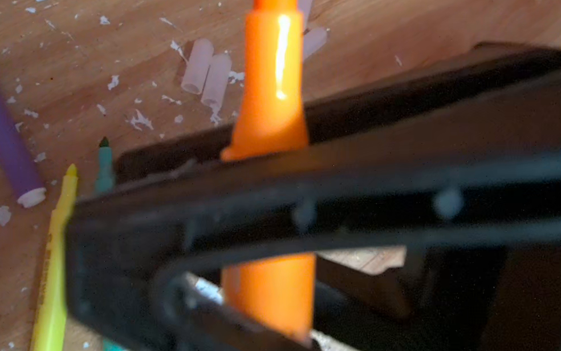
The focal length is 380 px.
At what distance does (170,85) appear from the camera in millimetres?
270

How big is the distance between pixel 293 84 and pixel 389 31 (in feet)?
1.103

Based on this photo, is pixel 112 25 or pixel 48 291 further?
pixel 112 25

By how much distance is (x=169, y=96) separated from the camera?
0.879ft

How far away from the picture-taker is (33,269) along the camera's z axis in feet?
0.711

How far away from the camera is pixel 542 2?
1.541ft

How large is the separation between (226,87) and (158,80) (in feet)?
0.164

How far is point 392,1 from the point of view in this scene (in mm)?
374

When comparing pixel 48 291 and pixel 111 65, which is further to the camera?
pixel 111 65

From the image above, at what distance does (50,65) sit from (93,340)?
6.46 inches

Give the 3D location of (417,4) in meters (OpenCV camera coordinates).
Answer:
(0.138, -0.162, 0.386)

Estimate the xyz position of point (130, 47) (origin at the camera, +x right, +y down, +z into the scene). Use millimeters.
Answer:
(-108, -87, 264)

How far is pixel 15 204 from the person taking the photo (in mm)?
219

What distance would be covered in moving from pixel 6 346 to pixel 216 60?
0.699 ft

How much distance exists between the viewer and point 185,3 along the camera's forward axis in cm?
28.7

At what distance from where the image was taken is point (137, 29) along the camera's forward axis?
26.8 cm
